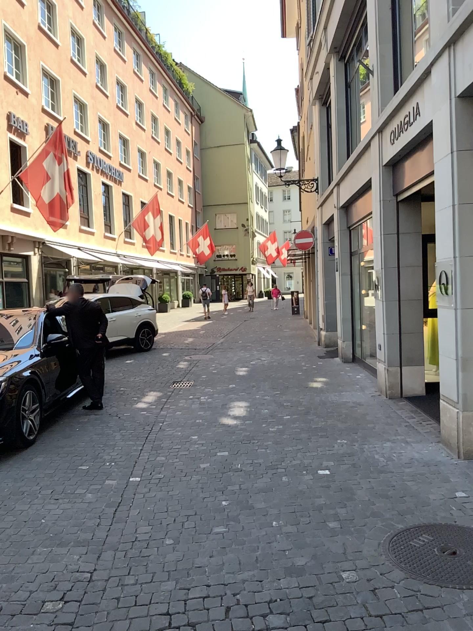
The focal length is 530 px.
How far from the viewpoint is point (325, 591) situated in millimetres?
2729

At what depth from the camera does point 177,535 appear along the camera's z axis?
345cm

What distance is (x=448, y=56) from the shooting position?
455 cm

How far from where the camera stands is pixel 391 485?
4043 millimetres

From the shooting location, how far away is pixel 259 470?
454 centimetres

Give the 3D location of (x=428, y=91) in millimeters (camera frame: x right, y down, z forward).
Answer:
(1810, -2105, 4988)

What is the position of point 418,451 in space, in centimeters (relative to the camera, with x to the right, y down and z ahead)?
(165, 125, 478)

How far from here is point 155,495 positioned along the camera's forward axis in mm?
4148

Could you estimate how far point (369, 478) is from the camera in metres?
4.22

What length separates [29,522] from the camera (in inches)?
147

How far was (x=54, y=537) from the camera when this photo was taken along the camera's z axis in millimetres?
3494

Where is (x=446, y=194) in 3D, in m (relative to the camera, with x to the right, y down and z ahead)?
(1.82, -1.04, 4.61)

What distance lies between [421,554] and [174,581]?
4.62 ft

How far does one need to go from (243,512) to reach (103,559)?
1.01m
